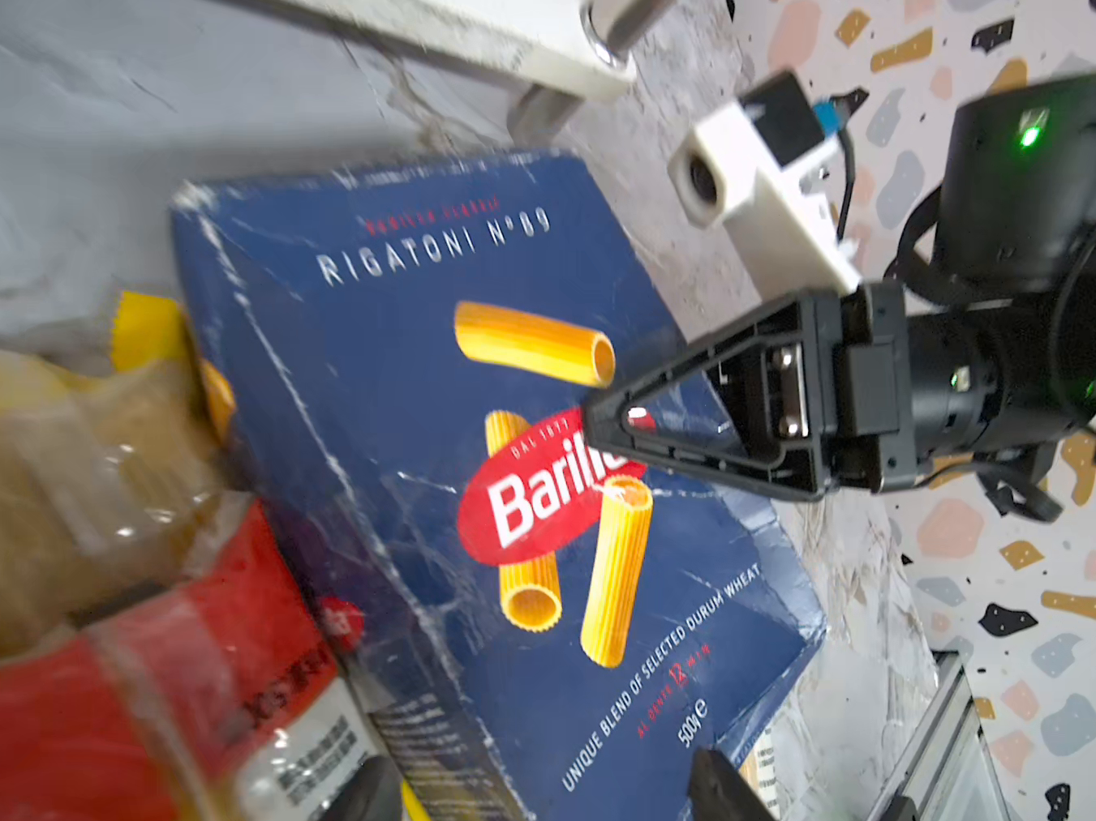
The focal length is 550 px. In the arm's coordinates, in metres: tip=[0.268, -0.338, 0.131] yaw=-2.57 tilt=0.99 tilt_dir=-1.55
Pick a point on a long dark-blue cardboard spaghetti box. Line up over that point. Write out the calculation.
Long dark-blue cardboard spaghetti box: pixel (437, 510)
Going straight down, the gripper lands at: (436, 768)
Error right in the image ~ -0.004 m
Error up in the image ~ 0.055 m
Image right, in the arm's axes = (cos(yaw), sin(yaw)) = (cos(-2.57), sin(-2.57)) = (-0.841, -0.541)
Image up, in the arm's axes = (-sin(yaw), cos(yaw)) = (0.541, -0.841)
Move = error right * image right + error up * image up = -0.004 * (-0.841, -0.541) + 0.055 * (0.541, -0.841) = (0.033, -0.044) m
Goal = tip + move = (0.268, -0.338) + (0.033, -0.044) = (0.301, -0.382) m
Length of the move = sqrt(0.033**2 + (-0.044)**2) = 0.055 m
Lined up to begin with (within 0.02 m)? 0.055 >= 0.02, so no
